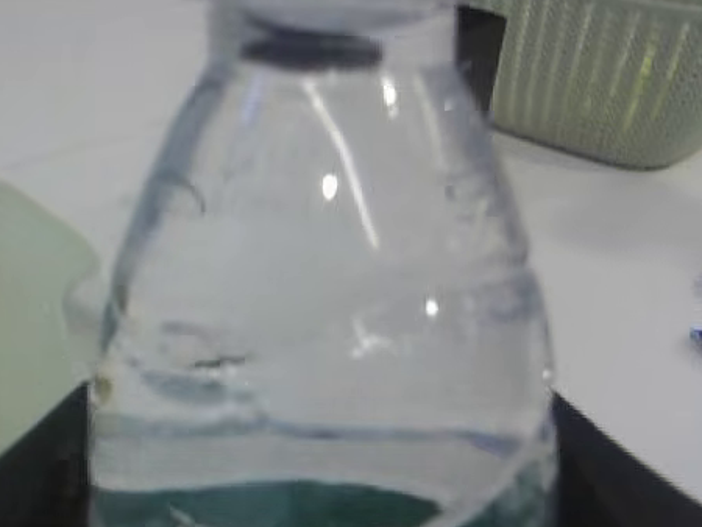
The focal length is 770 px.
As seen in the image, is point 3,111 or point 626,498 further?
point 3,111

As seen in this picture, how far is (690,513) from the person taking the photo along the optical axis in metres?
0.086

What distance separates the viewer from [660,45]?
41.2 centimetres

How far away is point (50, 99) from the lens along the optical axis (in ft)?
1.533

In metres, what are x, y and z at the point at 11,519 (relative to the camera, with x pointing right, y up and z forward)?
(-0.035, -0.027, 0.079)

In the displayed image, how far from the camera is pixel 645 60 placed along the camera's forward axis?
420 mm

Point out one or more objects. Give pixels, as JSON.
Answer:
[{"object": "bottle", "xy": [325, 325]}]

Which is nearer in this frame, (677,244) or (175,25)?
(677,244)

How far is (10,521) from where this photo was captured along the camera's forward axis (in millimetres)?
79

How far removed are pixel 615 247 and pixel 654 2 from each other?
0.130 meters

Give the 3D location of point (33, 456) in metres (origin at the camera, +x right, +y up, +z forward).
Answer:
(-0.038, -0.023, 0.092)

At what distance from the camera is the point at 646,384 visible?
294 millimetres

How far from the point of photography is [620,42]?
42.1 centimetres

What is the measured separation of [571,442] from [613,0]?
36.8 centimetres

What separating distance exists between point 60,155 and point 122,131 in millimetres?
45

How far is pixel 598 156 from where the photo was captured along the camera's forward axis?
1.523 feet

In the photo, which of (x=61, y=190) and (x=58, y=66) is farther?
(x=58, y=66)

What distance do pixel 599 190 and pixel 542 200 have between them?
0.040 m
